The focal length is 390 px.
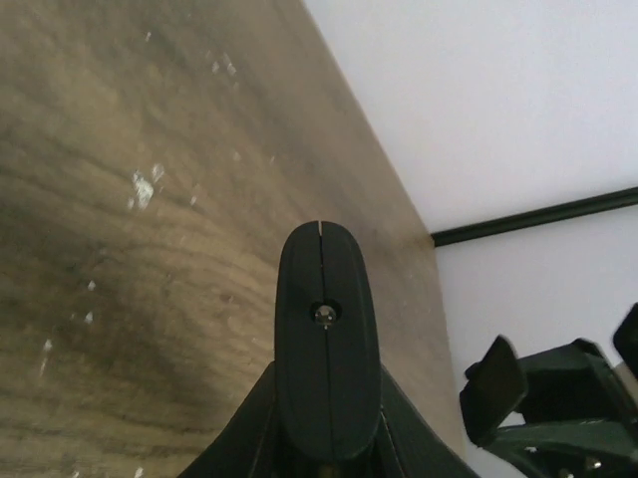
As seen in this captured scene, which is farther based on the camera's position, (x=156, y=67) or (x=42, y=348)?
(x=156, y=67)

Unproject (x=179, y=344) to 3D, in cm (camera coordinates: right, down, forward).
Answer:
(-6.5, 4.6, 17.7)

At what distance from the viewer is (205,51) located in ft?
0.823

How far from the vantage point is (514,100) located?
631 mm

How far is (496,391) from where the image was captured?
22.3cm

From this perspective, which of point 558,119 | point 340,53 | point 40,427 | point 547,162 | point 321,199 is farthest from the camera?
point 547,162

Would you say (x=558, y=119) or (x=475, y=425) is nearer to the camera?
(x=475, y=425)

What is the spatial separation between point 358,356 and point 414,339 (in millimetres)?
540

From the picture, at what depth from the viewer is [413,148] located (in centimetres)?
73.0

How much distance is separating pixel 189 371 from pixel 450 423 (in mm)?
601

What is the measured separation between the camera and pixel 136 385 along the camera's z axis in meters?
0.153

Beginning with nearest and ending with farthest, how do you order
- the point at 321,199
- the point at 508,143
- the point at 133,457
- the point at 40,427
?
the point at 40,427 → the point at 133,457 → the point at 321,199 → the point at 508,143

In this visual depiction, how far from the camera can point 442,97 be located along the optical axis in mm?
627

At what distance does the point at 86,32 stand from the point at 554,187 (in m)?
0.891

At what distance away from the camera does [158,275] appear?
0.574 feet

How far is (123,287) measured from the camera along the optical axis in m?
0.158

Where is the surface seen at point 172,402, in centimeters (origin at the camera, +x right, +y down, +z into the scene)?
(-6.5, 6.9, 16.7)

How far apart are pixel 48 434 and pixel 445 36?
599 mm

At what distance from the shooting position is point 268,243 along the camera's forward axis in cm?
26.7

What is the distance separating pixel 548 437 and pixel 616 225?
2.632 ft

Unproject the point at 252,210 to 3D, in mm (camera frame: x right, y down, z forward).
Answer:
(-46, -21, 258)

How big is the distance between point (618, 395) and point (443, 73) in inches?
19.42

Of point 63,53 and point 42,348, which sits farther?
point 63,53
